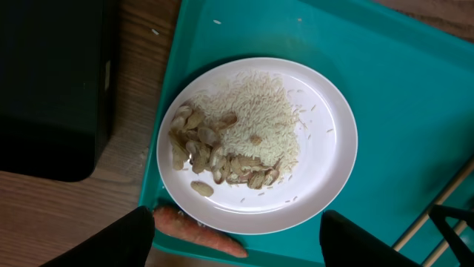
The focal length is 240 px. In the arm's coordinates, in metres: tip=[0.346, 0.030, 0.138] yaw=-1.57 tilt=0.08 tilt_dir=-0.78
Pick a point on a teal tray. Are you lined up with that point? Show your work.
Teal tray: pixel (397, 65)
Going straight down, the gripper lands at: (229, 114)
Offset right in the image ≈ 0.152 m
Offset up in the image ≈ 0.042 m
Image right, in the arm's axes = (cos(yaw), sin(yaw)) = (cos(-1.57), sin(-1.57)) = (0.001, -1.000)
Image up, in the arm's axes = (-sin(yaw), cos(yaw)) = (1.000, 0.001)
Move = offset right · image right + offset up · image up = 0.152 · (0.001, -1.000) + 0.042 · (1.000, 0.001) = (0.042, -0.152) m
New position = tip + move = (0.346, 0.030) + (0.042, -0.152) = (0.388, -0.122) m
Distance to move = √(0.042² + (-0.152)²) = 0.158 m
Lined up (within 0.02 m)? 0.158 ≥ 0.02, so no
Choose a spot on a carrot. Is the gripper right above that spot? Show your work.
Carrot: pixel (175, 223)
Going straight down, the gripper lands at: (229, 114)
Offset right in the image ≈ -0.059 m
Offset up in the image ≈ -0.122 m
Image right, in the arm's axes = (cos(yaw), sin(yaw)) = (cos(-1.57), sin(-1.57)) = (0.001, -1.000)
Image up, in the arm's axes = (-sin(yaw), cos(yaw)) = (1.000, 0.001)
Move = offset right · image right + offset up · image up = -0.059 · (0.001, -1.000) + (-0.122) · (1.000, 0.001) = (-0.122, 0.059) m
New position = tip + move = (0.346, 0.030) + (-0.122, 0.059) = (0.224, 0.089) m
Distance to move = √((-0.122)² + 0.059²) = 0.136 m
Lined up (within 0.02 m)? 0.136 ≥ 0.02, so no
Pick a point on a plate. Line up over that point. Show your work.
Plate: pixel (270, 212)
Going straight down, the gripper lands at: (229, 114)
Offset right in the image ≈ 0.046 m
Offset up in the image ≈ -0.119 m
Image right, in the arm's axes = (cos(yaw), sin(yaw)) = (cos(-1.57), sin(-1.57)) = (0.001, -1.000)
Image up, in the arm's axes = (-sin(yaw), cos(yaw)) = (1.000, 0.001)
Move = offset right · image right + offset up · image up = 0.046 · (0.001, -1.000) + (-0.119) · (1.000, 0.001) = (-0.119, -0.046) m
New position = tip + move = (0.346, 0.030) + (-0.119, -0.046) = (0.227, -0.016) m
Distance to move = √((-0.119)² + (-0.046)²) = 0.128 m
Lined up already (within 0.02 m)? 0.128 ≥ 0.02, so no
